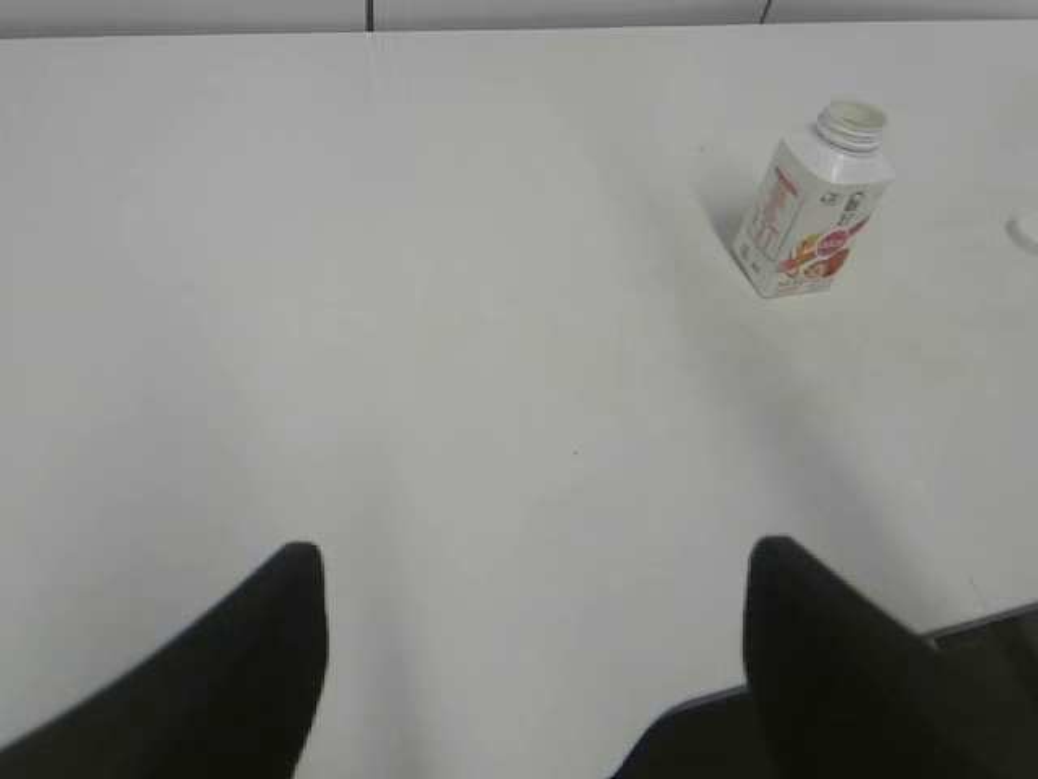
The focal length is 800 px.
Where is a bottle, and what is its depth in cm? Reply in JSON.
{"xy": [831, 171], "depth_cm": 41.2}
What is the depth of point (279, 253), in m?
0.47
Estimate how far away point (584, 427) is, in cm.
40.2
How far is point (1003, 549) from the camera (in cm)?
37.4
